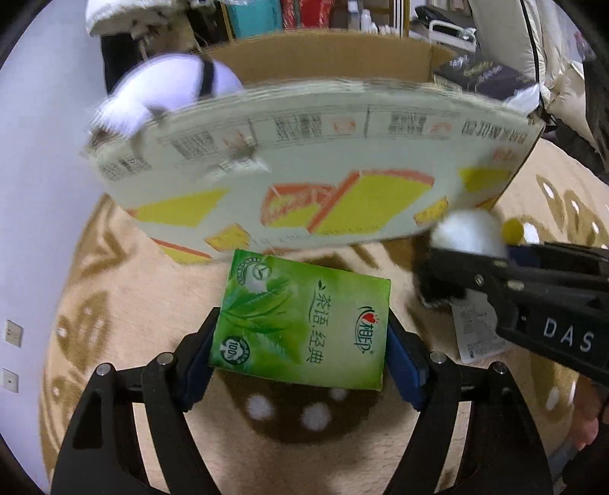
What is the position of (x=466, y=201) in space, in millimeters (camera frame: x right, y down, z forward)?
(101, -29, 115)

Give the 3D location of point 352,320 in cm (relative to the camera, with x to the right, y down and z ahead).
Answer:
(2.1, 2.9, 9.1)

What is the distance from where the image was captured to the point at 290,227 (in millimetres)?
123

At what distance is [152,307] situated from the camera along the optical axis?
14.8 cm

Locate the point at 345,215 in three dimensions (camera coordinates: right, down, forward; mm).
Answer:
(23, -17, 119)

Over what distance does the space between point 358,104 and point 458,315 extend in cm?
14.2

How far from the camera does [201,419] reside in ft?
0.35

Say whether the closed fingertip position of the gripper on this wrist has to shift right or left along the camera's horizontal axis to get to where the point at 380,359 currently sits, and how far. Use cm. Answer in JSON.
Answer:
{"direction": "right", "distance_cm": 3.3}

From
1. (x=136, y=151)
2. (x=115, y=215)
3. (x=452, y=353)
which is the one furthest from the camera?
(x=115, y=215)

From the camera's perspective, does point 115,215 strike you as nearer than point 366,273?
No

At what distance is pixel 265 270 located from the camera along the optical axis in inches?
3.77

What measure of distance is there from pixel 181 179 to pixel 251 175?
1.12 inches

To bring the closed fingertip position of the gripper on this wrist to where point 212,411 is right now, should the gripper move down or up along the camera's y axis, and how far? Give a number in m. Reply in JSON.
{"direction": "down", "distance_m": 0.065}

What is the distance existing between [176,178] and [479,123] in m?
0.13

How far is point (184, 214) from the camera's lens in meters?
0.10

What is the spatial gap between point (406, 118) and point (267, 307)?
8.8cm

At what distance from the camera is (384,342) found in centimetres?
8.9

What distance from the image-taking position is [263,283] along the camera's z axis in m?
0.09

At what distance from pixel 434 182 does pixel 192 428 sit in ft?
0.65

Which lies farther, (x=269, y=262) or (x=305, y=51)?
(x=305, y=51)

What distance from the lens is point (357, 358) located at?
0.09 meters

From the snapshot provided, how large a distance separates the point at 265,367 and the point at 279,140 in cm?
8.2

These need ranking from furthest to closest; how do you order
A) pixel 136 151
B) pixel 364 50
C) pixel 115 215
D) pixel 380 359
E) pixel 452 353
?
pixel 115 215 > pixel 364 50 > pixel 452 353 > pixel 380 359 > pixel 136 151

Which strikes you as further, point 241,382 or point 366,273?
point 366,273

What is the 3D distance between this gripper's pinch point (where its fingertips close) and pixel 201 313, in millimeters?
69

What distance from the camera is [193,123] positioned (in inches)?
2.40

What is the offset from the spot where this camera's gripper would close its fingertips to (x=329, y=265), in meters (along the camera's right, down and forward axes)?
(0.019, -0.024, 0.022)
